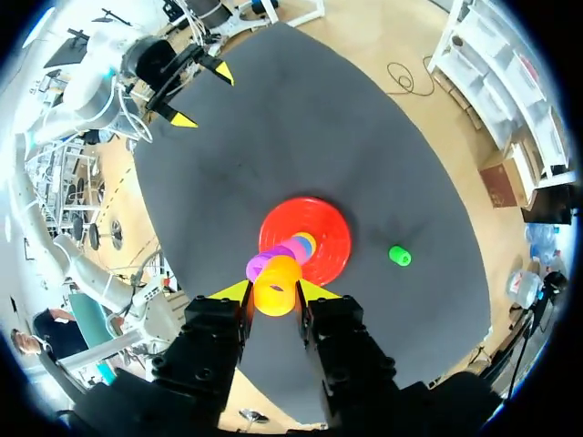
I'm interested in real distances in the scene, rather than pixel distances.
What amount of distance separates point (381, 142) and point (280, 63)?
0.309 m

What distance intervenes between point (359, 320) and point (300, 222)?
0.874 feet

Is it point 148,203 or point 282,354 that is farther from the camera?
point 148,203

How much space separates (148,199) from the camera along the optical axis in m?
0.483

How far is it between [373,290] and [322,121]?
35.0 cm

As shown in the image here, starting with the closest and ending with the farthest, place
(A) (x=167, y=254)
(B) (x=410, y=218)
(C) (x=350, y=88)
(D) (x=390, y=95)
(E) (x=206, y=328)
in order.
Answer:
(E) (x=206, y=328) < (B) (x=410, y=218) < (C) (x=350, y=88) < (A) (x=167, y=254) < (D) (x=390, y=95)

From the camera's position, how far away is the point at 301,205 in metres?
0.336

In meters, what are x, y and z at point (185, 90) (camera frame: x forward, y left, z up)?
(0.453, 0.295, 0.379)

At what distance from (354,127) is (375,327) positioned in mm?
413

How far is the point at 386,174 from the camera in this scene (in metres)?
0.316

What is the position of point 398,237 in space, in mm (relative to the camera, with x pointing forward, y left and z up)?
(310, -220, -46)

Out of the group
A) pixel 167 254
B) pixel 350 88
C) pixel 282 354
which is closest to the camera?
pixel 350 88

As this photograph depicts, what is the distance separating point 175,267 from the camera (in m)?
0.450

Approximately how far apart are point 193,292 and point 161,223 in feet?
0.686

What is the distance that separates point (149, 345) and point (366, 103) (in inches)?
35.41

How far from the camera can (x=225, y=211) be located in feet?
1.329

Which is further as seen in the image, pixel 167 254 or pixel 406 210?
pixel 167 254

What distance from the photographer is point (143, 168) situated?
496 millimetres

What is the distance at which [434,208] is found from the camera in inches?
11.23

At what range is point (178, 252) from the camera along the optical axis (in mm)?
445

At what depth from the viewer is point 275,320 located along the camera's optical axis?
0.376 metres

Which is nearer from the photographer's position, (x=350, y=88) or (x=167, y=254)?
(x=350, y=88)

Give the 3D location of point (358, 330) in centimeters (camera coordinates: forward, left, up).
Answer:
(6.7, -3.4, -5.1)
